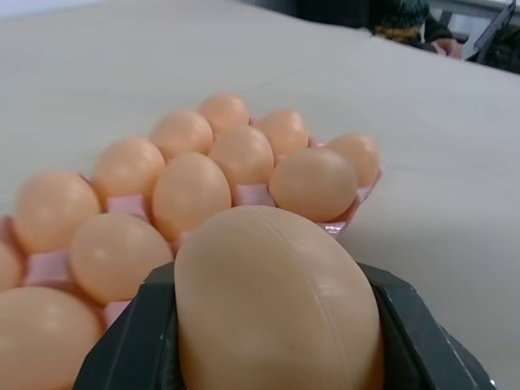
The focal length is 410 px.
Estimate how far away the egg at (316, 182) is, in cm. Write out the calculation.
Physical span: about 4.3 cm
Endpoints: (276, 167), (354, 197)
Span in the image = sqrt((354 - 276)^2 + (197 - 167)^2) = 84 px
Distance = focal length * physical span / span in the image = 410 * 4.3 / 84 = 21.0 cm
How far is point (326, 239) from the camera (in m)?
0.080
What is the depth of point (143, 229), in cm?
17.1
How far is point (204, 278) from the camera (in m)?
0.073
